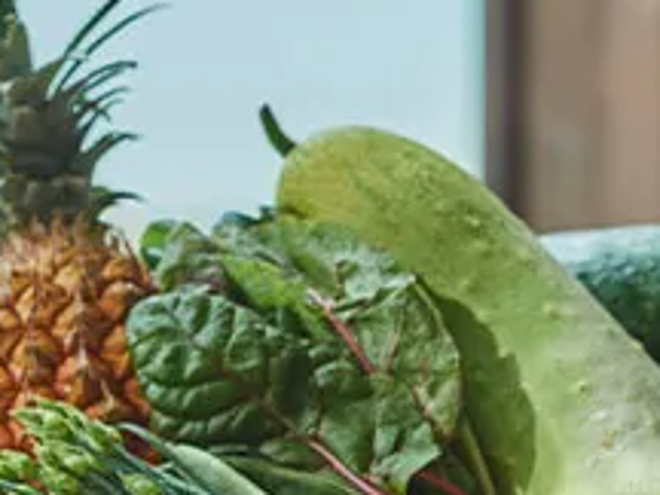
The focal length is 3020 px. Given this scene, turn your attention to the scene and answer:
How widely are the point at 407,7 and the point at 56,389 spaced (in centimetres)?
242

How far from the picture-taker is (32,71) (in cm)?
255

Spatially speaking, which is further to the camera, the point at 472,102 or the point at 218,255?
the point at 472,102

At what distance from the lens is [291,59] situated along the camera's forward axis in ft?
15.9

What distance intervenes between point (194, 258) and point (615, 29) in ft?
6.46

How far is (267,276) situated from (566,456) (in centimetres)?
30

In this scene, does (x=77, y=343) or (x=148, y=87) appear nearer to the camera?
(x=77, y=343)

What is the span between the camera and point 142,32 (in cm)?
471

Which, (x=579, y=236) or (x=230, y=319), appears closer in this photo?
(x=230, y=319)

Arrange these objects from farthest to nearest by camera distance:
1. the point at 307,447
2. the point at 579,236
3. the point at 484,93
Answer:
1. the point at 484,93
2. the point at 579,236
3. the point at 307,447

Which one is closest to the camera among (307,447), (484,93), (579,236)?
(307,447)

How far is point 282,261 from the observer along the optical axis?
2.52 m

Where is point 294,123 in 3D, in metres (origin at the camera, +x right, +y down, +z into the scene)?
(-0.06, -0.20, 4.87)

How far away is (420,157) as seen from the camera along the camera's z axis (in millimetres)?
2605

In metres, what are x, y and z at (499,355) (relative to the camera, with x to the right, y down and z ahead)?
(0.14, 0.09, 2.45)

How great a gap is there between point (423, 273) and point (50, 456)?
0.46 meters

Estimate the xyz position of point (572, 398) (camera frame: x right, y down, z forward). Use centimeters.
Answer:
(19, 12, 238)

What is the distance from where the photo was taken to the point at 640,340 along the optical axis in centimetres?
273

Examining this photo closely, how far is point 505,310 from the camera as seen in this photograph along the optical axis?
2.48 metres

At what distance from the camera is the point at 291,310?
8.05 feet

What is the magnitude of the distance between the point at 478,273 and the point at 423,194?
0.32ft

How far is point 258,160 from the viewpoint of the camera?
4716 mm

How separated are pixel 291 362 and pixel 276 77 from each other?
2.47 metres
